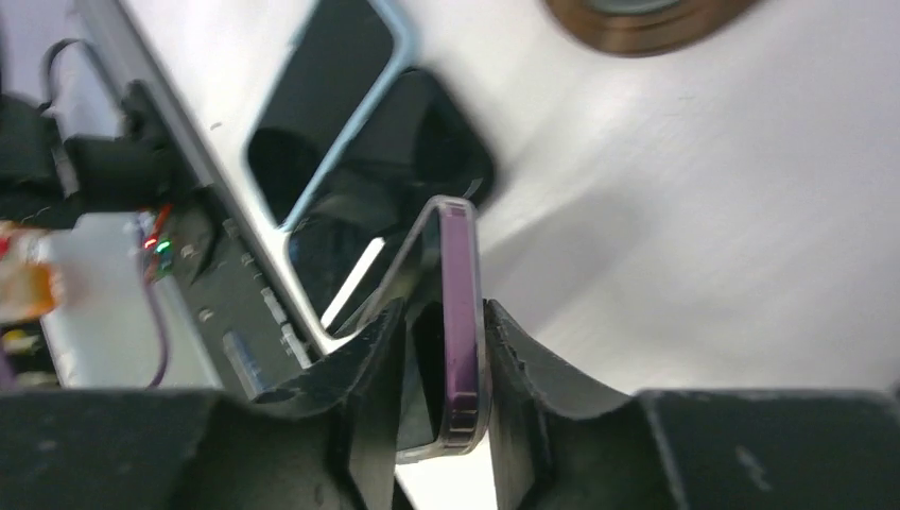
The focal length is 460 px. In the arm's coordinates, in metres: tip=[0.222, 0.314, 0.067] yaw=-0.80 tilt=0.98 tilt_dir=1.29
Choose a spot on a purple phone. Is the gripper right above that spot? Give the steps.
Purple phone: at (459, 266)
Where the gripper would land: (526, 286)
Offset right in the picture ≈ 0.015 m (measured in the arm's xy plane; from this camera angle, the point appears left of the landing spot)
Offset up in the picture ≈ 0.016 m
Picture right, in the arm's axes = (cos(yaw), sin(yaw)) = (cos(-0.80), sin(-0.80)) = (0.697, -0.717)
Picture up, in the arm's axes = (-sin(yaw), cos(yaw)) = (0.717, 0.697)
Move = offset right * picture right + offset up * picture up = 0.015 * (0.697, -0.717) + 0.016 * (0.717, 0.697) = (0.022, 0.000) m
Goal = tip + move = (0.222, 0.314) + (0.022, 0.000) = (0.244, 0.314) m
Distance to move = sqrt(0.022^2 + 0.000^2) = 0.022 m
Lined up (within 0.02 m)? 0.022 >= 0.02, so no
